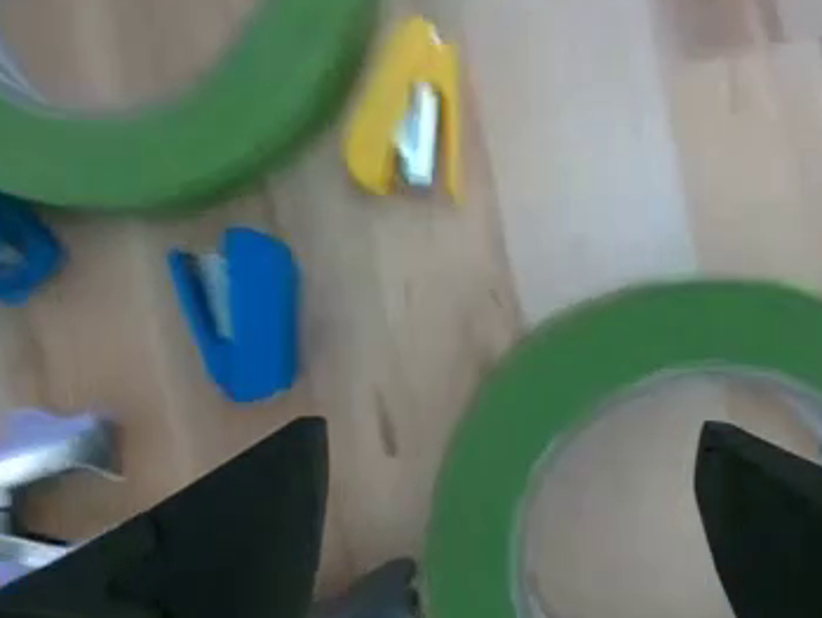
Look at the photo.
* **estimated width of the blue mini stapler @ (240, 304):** 0.025 m.
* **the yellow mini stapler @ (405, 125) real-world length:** 0.033 m.
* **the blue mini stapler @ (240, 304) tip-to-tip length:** 0.036 m.
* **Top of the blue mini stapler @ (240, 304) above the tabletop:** 0.017 m.
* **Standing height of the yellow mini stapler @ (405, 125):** 0.017 m.
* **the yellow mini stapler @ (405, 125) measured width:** 0.022 m.
